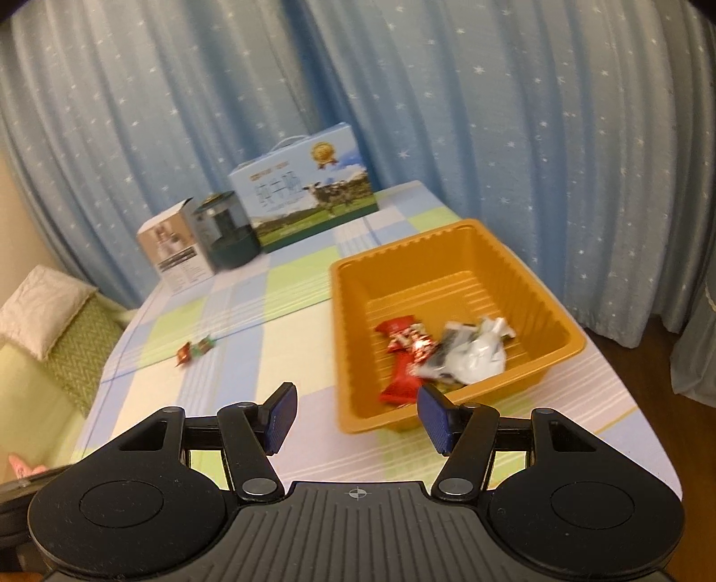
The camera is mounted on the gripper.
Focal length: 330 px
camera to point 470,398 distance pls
Roughly 0.236 meters

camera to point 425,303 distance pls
Roughly 0.433 meters

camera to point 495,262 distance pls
Roughly 0.374 meters

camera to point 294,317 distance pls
Roughly 0.505 meters

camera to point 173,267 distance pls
Roughly 0.712 meters

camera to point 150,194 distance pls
Roughly 0.992 meters

